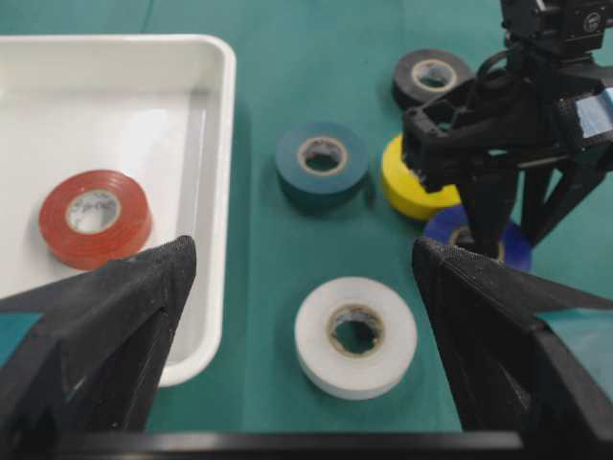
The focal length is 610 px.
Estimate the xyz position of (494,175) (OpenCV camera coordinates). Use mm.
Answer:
(115, -29, 355)

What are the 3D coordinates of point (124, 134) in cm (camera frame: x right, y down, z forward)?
(-14.2, -7.4, 49.6)

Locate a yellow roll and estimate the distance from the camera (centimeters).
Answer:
(407, 187), 44.9 centimeters

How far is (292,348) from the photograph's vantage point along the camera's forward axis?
399mm

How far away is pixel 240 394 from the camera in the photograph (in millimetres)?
382

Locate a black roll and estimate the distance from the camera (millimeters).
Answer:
(433,78), 527 millimeters

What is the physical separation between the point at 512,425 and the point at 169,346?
0.078 m

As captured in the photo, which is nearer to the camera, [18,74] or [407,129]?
[407,129]

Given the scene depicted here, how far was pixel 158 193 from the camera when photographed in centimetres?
46.5

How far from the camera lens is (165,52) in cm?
50.2

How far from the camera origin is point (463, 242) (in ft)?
1.403

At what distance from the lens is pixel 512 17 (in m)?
0.329

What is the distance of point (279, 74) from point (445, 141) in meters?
0.231

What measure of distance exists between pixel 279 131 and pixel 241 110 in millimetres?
39

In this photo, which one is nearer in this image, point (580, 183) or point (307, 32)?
point (580, 183)

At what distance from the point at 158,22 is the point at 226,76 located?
5.63 inches

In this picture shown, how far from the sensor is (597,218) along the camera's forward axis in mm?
459

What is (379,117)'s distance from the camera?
512mm

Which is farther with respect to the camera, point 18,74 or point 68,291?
point 18,74
